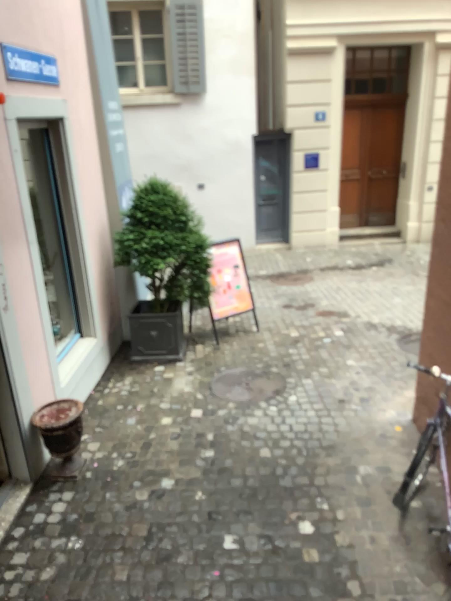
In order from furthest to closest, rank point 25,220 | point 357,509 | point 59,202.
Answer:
1. point 59,202
2. point 25,220
3. point 357,509

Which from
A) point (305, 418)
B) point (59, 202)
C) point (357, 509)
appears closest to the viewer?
point (357, 509)

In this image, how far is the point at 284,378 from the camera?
472 cm

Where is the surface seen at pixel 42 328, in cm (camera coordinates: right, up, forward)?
(-134, -26, 363)

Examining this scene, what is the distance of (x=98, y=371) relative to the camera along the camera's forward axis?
4.86 m

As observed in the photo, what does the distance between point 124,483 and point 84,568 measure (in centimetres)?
68

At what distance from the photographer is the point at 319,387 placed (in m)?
4.50

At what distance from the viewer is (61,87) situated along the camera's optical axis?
4.11 m

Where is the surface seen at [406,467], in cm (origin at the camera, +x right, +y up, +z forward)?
(122, -117, 333)

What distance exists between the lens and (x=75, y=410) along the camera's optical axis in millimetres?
3451

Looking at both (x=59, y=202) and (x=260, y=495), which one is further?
(x=59, y=202)

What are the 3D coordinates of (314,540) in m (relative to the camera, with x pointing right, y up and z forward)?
(0.52, -1.42, 2.86)

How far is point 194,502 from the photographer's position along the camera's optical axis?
10.5ft

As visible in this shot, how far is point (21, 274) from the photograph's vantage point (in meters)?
3.30

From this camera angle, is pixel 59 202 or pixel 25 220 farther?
pixel 59 202

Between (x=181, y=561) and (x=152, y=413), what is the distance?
1.57 meters

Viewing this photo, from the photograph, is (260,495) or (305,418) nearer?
(260,495)

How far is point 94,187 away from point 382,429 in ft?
11.3

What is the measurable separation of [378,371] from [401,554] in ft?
7.21

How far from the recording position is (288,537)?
289 cm

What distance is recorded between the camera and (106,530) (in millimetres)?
3010

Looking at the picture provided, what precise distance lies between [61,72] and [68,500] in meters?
3.31

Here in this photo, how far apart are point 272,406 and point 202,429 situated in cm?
67
